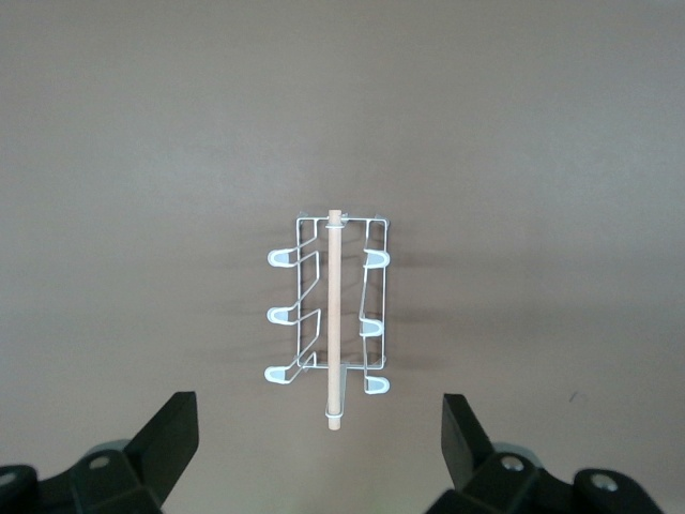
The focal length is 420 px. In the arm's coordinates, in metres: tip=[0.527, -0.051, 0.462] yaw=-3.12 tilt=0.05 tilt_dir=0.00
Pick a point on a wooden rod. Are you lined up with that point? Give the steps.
Wooden rod: pixel (334, 214)
Going straight down, the gripper lands at: (354, 275)
Offset right in the image ≈ -0.014 m
Offset up in the image ≈ 0.087 m
Image right, in the arm's axes = (cos(yaw), sin(yaw)) = (cos(-3.12), sin(-3.12)) = (-1.000, -0.022)
Image up, in the arm's axes = (-sin(yaw), cos(yaw)) = (0.022, -1.000)
Move = offset right · image right + offset up · image up = -0.014 · (-1.000, -0.022) + 0.087 · (0.022, -1.000) = (0.016, -0.087) m
Goal = tip + move = (0.527, -0.051) + (0.016, -0.087) = (0.543, -0.138) m
Length of the move = √(0.016² + (-0.087)²) = 0.088 m
Lined up (within 0.02 m)? 0.088 ≥ 0.02, so no
